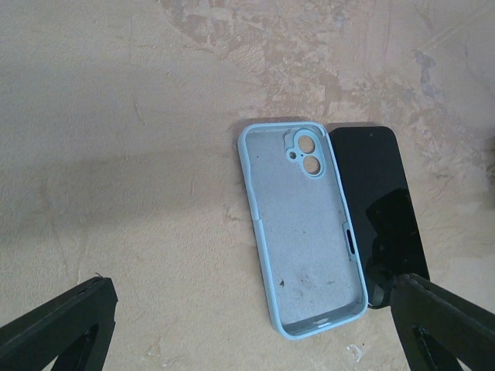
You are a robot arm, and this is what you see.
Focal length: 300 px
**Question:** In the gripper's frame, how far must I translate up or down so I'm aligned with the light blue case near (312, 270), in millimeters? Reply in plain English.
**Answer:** In the gripper's frame, the vertical correction needed to align with the light blue case near (312, 270) is 78 millimeters down.

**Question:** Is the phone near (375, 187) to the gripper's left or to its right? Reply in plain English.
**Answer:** Compared with the jaws, the phone near (375, 187) is off to the right.

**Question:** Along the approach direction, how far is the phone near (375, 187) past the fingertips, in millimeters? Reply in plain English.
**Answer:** Ignoring sideways offset, the phone near (375, 187) is ahead of the fingertips along the gripper's axis by 157 millimeters.

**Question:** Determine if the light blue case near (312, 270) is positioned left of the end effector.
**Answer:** No.

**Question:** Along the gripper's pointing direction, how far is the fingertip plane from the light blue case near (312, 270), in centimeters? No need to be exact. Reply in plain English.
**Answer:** The along-axis distance from the fingertips to the light blue case near (312, 270) works out to 10 centimeters.

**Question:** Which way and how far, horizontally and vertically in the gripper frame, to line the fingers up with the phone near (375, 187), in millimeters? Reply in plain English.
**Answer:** To center the phone near (375, 187) on the tool axis, the gripper moves 103 millimeters right and 38 millimeters down.

